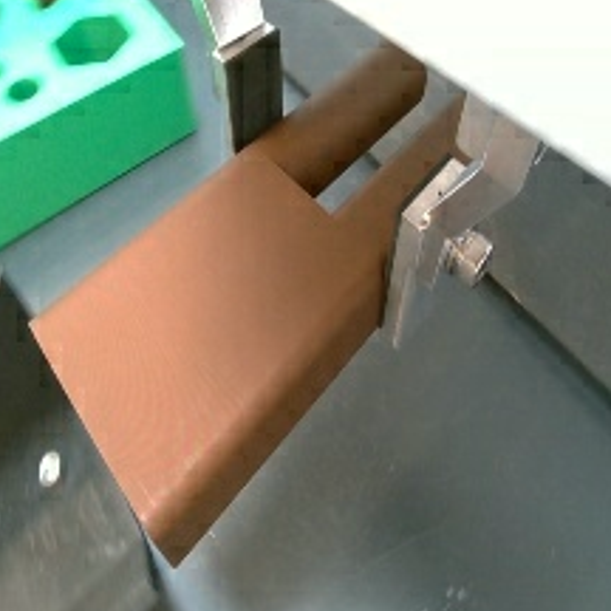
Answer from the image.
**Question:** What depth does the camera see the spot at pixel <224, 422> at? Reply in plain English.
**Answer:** It's about 10.3 centimeters away.

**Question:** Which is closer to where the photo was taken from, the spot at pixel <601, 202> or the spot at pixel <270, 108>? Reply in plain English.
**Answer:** The spot at pixel <270, 108>, I think.

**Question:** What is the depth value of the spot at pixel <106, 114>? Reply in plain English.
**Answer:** That's 27.6 centimeters.

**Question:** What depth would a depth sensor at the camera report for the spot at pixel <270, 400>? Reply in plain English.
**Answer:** It's 10.7 centimeters away.

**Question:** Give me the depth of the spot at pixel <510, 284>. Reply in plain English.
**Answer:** Roughly 24.2 centimeters.

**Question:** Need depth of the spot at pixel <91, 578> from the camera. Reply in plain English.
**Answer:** Approximately 18.0 centimeters.

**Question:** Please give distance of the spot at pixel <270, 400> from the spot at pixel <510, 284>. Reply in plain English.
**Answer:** My estimate is 18.3 centimeters.

